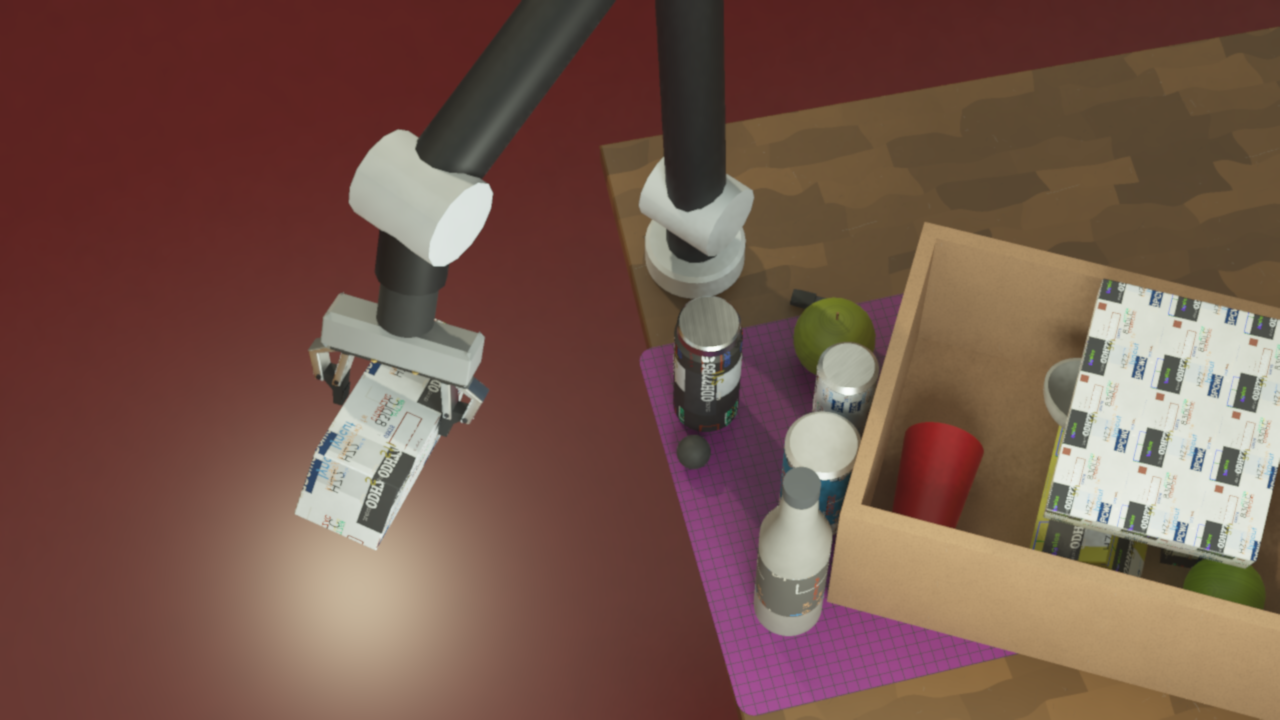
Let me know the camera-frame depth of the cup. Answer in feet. 6.7 feet
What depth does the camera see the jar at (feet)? 6.7 feet
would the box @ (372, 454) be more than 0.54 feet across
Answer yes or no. No
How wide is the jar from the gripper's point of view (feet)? 0.2 feet
